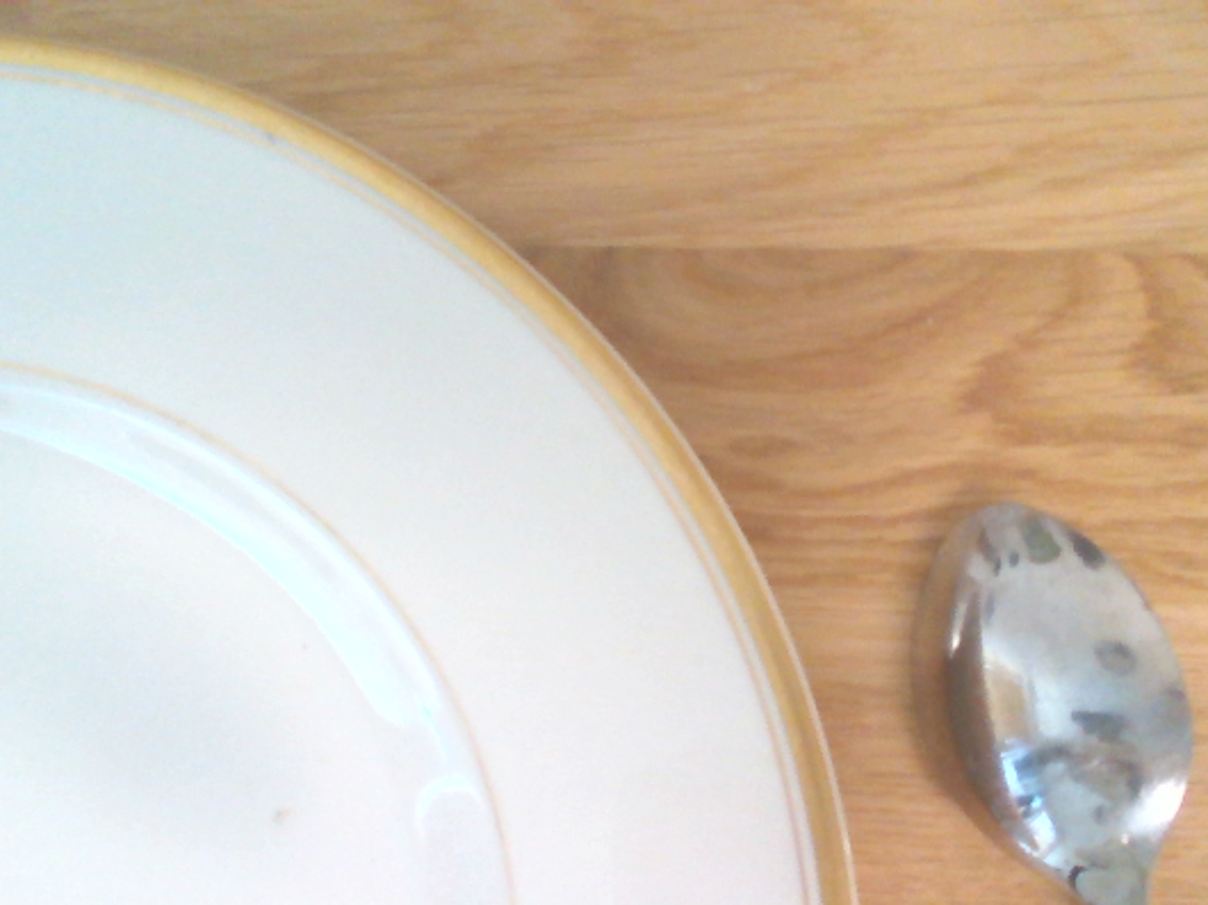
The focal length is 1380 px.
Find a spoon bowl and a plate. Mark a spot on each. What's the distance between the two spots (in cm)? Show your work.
Spoon bowl: pixel (1058, 696), depth ≈ 18.3 cm
Plate: pixel (591, 685), depth ≈ 17.8 cm
Gap across the image ≈ 6.2 cm
Depth gap = 18.3 − 17.8 = 0.5 cm
Straight-line distance = √(gap across the image² + depth gap²) = √(6.2² + 0.5²) = 6.2 cm
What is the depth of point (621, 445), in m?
0.177
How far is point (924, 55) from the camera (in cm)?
20.4
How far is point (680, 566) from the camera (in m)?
0.176
